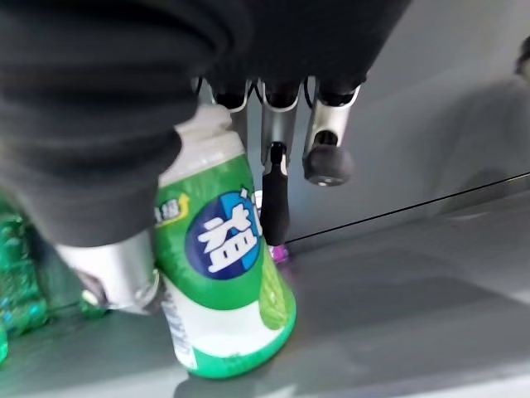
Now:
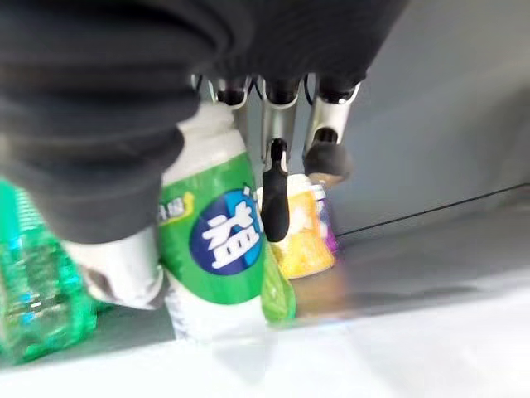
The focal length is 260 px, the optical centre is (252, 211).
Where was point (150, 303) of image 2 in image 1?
on the gripper
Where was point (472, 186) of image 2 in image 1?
[413, 194]
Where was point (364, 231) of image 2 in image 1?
[314, 238]
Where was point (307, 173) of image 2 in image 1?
on the gripper
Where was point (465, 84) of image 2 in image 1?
[406, 94]
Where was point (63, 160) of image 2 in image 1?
on the gripper
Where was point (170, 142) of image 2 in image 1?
on the gripper
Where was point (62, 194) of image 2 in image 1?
on the gripper
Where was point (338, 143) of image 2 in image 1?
on the gripper
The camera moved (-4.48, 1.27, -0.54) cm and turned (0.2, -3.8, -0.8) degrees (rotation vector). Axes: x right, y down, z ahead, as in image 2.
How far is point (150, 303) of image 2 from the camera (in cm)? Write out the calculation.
Same point in image 1: it moves with the camera, so can't triangulate
Estimated depth ≈ 8.2 cm
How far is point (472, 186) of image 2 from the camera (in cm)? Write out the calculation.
Same point in image 1: (413, 194)
Lens distortion: small
With the camera's turn undone = (413, 194) rotated by (-0.2, 3.8, 0.8) degrees = (438, 197)
Parallax in x = 438 − 472 = -34 px
Pixels from centre = 438 − 252 = 186 px
Depth = (focal length × move right − pixels from centre × move ahead) / parallax = (260 × (-4.48) − 186 × (-0.54)) / (-34) = (-1164.8 − (-100.44)) / (-34) = -1064.36 / (-34) = 31.3 cm
